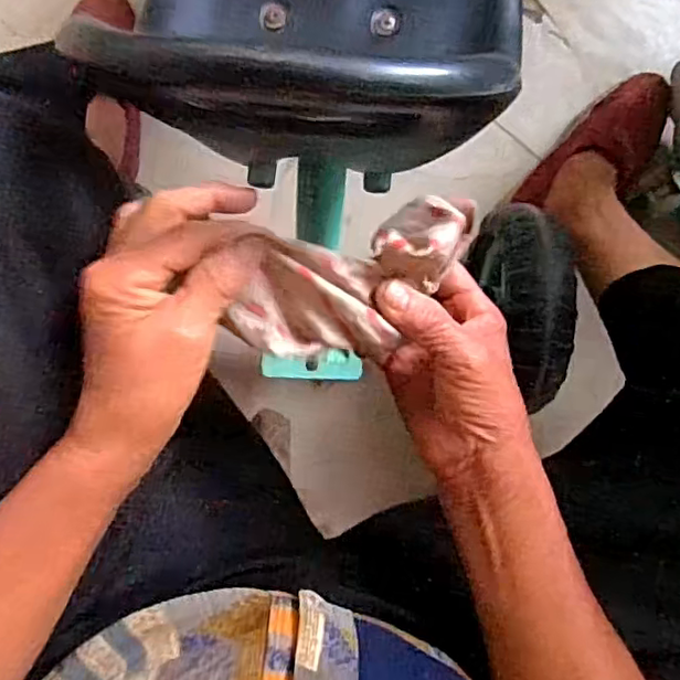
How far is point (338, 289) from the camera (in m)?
0.320
